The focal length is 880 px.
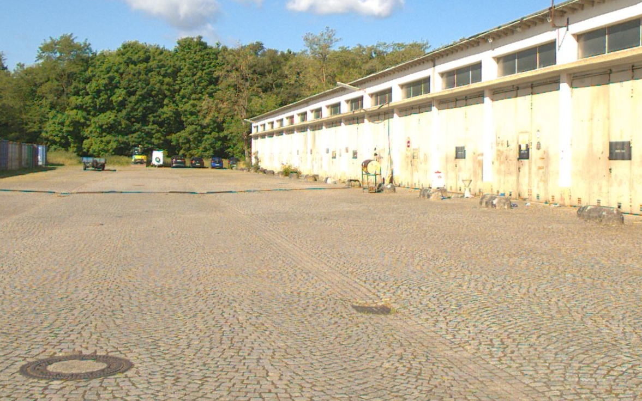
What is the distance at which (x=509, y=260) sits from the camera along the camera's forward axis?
43.2 feet

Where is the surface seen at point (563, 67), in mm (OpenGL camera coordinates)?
(7000, 3669, -25329)

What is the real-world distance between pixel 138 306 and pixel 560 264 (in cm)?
633

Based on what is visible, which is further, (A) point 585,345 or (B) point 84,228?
(B) point 84,228

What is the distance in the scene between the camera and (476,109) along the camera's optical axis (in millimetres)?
33121

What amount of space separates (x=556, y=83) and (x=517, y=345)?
20.3 metres

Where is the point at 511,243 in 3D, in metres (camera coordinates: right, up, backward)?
(3.36, -0.72, -15.58)

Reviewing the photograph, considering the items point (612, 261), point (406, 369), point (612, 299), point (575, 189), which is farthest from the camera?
point (575, 189)

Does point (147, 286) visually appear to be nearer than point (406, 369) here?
No

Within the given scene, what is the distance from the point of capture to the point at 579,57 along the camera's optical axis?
25.4m

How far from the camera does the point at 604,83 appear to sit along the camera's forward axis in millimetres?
23849

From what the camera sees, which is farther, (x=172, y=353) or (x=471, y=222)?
(x=471, y=222)

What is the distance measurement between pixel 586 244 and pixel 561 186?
11524 mm

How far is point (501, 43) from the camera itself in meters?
30.5

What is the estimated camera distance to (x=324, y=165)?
200 feet

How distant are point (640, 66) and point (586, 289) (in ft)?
44.6

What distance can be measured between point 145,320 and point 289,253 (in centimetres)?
665

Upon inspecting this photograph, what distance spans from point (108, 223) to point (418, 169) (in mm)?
22603

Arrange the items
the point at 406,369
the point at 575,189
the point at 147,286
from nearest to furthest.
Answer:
1. the point at 406,369
2. the point at 147,286
3. the point at 575,189

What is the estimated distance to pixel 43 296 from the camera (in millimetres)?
9680

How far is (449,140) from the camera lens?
119 ft

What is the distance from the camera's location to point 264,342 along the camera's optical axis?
24.0 ft

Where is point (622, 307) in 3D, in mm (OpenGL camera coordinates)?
(3140, -1054, -9244)
